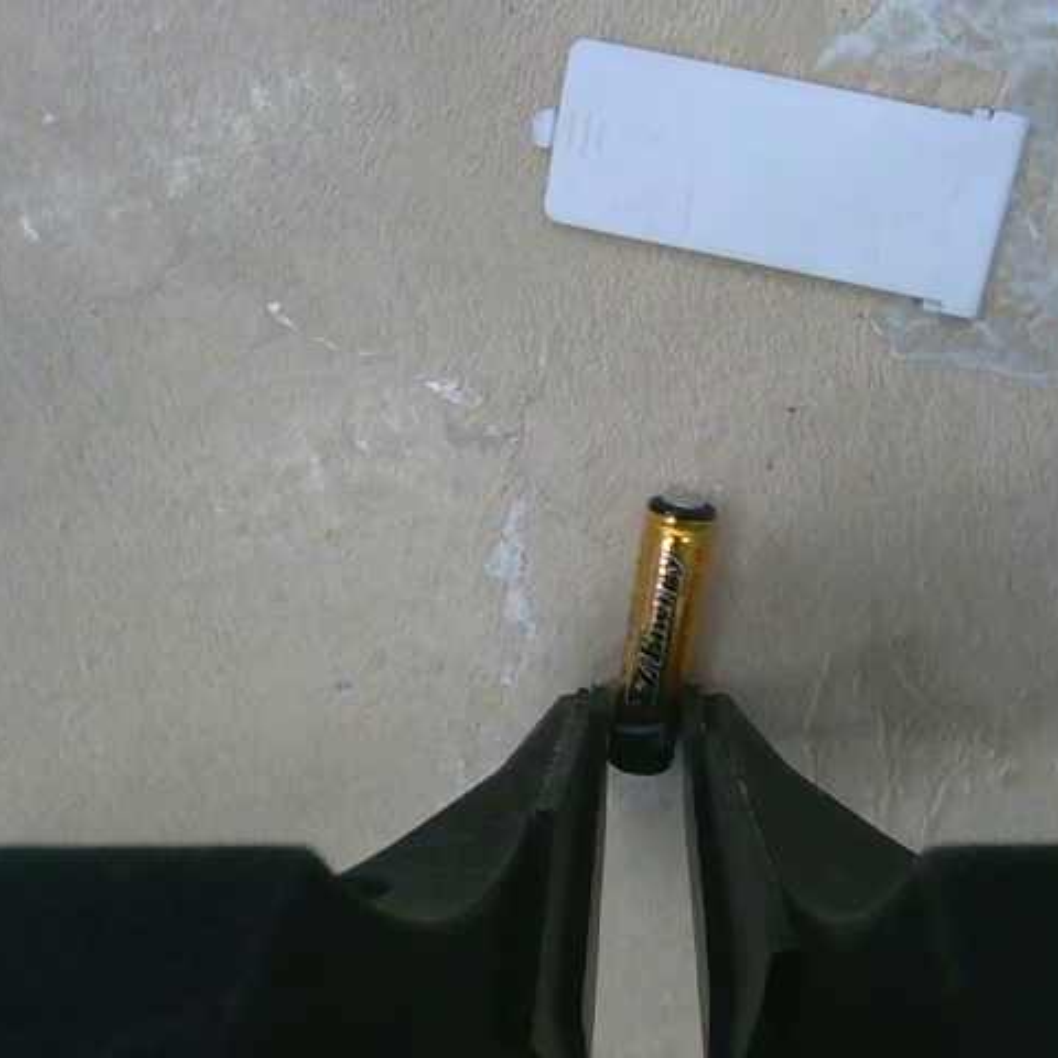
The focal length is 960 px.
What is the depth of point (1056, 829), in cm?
15.4
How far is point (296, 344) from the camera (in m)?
0.143
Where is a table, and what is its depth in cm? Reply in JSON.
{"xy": [38, 441], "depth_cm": 15.1}
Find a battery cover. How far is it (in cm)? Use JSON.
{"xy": [776, 177], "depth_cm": 12.9}
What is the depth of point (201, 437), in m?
0.148
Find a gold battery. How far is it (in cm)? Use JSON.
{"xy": [675, 585], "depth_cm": 14.2}
